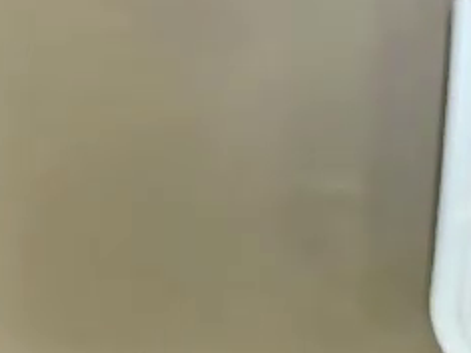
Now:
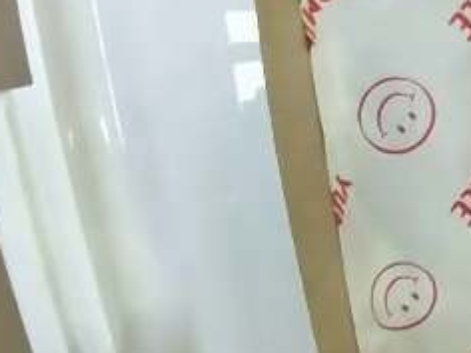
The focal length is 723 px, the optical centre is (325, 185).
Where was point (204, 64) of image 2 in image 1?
out of view
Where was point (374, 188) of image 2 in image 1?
out of view
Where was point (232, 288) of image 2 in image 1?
out of view
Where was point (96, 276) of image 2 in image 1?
out of view
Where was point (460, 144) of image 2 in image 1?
out of view
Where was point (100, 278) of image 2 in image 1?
out of view
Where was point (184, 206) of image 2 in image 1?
out of view
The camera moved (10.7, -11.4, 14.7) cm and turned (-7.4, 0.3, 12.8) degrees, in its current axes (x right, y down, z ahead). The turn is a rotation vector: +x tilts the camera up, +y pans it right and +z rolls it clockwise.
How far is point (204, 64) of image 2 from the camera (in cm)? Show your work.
In image 1: out of view, so can't triangulate
Depth ≈ 15.9 cm
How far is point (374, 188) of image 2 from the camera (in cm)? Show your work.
In image 1: out of view, so can't triangulate
Depth ≈ 16.7 cm
